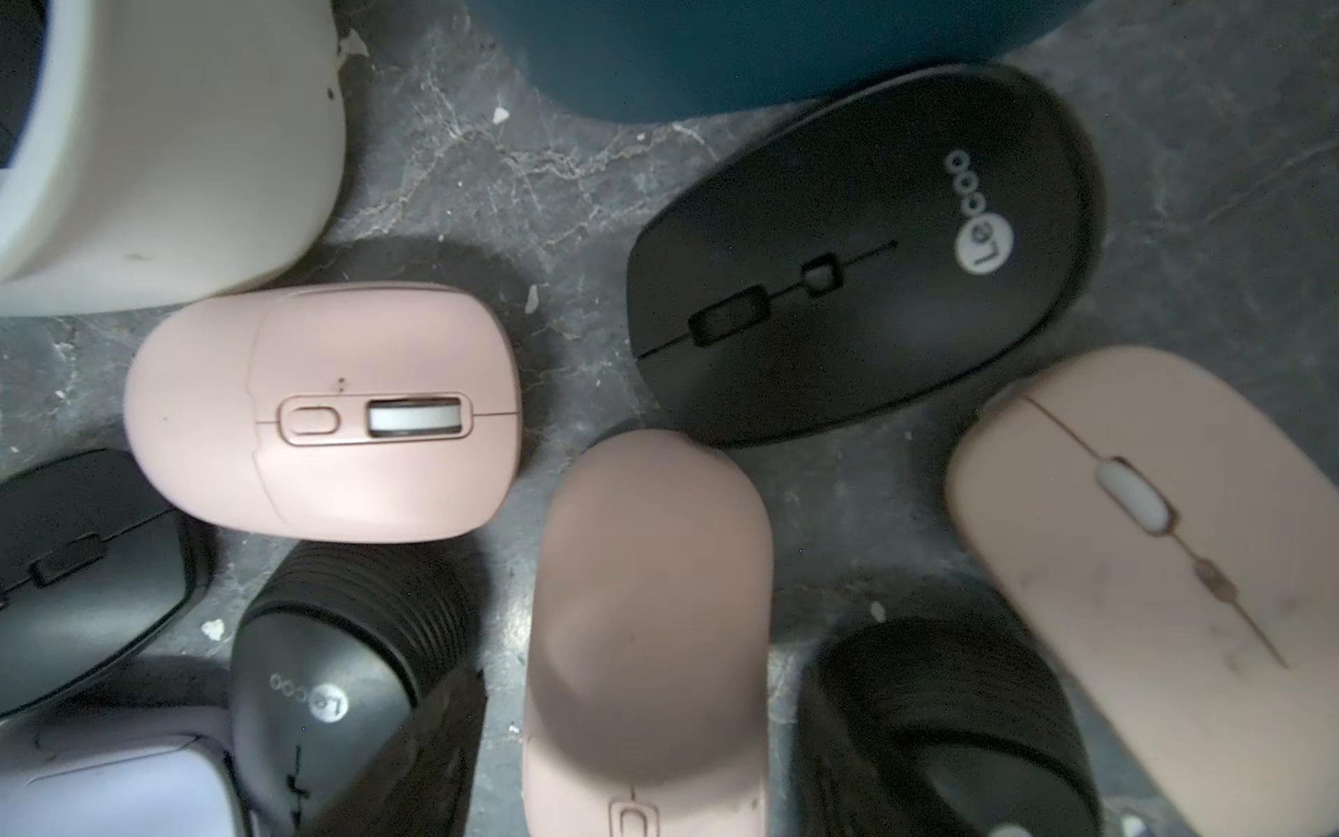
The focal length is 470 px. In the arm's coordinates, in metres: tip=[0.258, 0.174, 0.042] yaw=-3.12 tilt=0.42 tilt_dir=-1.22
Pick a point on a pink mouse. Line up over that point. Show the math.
Pink mouse: pixel (653, 616)
Where the gripper would land: (648, 686)
Error right in the image: about 0.001 m
Error up in the image: about 0.013 m
Image right, in the arm's axes = (cos(yaw), sin(yaw)) = (cos(-3.12), sin(-3.12)) = (-1.000, -0.022)
Image up, in the arm's axes = (-sin(yaw), cos(yaw)) = (0.022, -1.000)
Move = error right * image right + error up * image up = 0.001 * (-1.000, -0.022) + 0.013 * (0.022, -1.000) = (-0.001, -0.013) m
Target = tip + move = (0.258, 0.174) + (-0.001, -0.013) = (0.257, 0.161) m
Distance to move = sqrt((-0.001)^2 + (-0.013)^2) = 0.013 m
Lined up before the move (within 0.02 m)? 0.013 < 0.02, so yes
